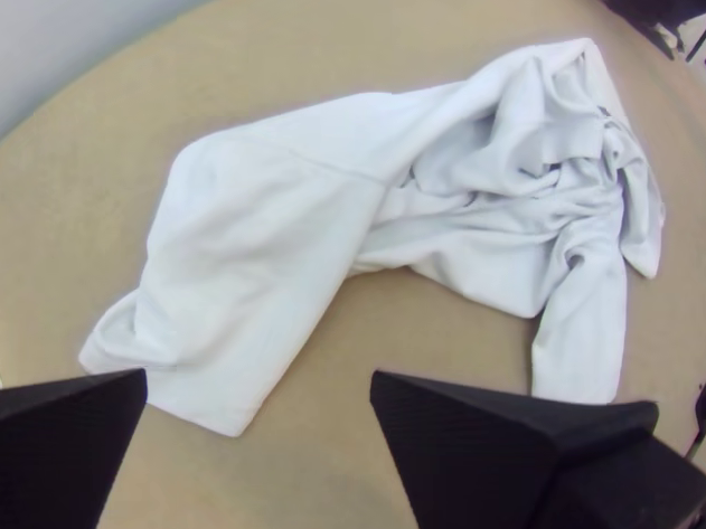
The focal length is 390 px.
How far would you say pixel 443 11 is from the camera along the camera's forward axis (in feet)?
1.30

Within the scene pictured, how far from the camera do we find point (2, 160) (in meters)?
0.30

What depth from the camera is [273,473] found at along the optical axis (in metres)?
0.24

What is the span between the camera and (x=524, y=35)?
1.308 feet

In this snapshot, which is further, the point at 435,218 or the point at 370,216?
the point at 435,218

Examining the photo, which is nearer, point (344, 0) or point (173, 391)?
point (173, 391)

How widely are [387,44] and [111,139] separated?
1.000 feet

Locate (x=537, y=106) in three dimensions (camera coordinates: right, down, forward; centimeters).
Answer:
(14.4, -11.5, 24.9)

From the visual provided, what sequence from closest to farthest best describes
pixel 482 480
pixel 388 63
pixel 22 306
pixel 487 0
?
pixel 482 480, pixel 22 306, pixel 388 63, pixel 487 0

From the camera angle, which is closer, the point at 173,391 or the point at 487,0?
the point at 173,391

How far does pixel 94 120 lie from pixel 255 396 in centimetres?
32.9

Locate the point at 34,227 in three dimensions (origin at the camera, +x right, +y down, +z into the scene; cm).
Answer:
(-30.5, -4.1, 28.0)

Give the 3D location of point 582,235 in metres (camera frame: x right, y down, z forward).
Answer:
(0.181, -0.024, 0.261)

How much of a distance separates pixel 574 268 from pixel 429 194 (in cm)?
12.7

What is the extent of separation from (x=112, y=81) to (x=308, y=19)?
9.22 inches

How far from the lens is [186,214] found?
236 millimetres

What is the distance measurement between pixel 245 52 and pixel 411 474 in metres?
0.40

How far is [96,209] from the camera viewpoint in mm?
290

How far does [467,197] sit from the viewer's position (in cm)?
28.5

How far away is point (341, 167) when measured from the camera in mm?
254

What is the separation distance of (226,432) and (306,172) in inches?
7.39

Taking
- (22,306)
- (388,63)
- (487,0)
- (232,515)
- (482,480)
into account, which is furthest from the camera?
(487,0)

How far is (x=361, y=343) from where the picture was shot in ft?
0.90
